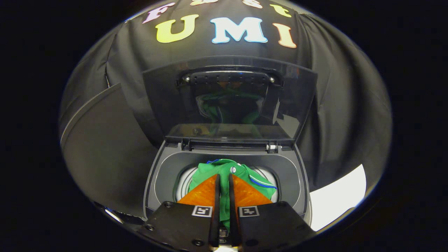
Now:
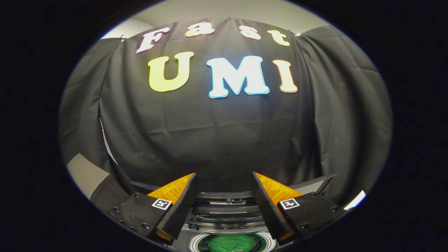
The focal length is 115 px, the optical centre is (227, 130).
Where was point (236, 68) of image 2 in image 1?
[238, 24]
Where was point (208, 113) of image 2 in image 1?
[210, 55]
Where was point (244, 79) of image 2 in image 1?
[244, 31]
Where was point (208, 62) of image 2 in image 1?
[211, 20]
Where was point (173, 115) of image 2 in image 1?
[178, 59]
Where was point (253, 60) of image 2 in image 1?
[254, 20]
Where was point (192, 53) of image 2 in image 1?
[197, 15]
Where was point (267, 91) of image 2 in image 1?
[265, 41]
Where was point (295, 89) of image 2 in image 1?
[294, 46]
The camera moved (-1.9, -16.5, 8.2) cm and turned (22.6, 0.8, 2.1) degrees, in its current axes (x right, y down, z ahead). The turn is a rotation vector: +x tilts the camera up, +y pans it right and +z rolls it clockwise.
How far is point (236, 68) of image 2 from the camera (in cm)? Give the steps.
In image 1: (238, 24)
Lens distortion: too large to triangulate
Depth ≈ 61.6 cm
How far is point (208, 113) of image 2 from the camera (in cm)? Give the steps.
In image 1: (210, 55)
Lens distortion: too large to triangulate
Depth ≈ 66.4 cm
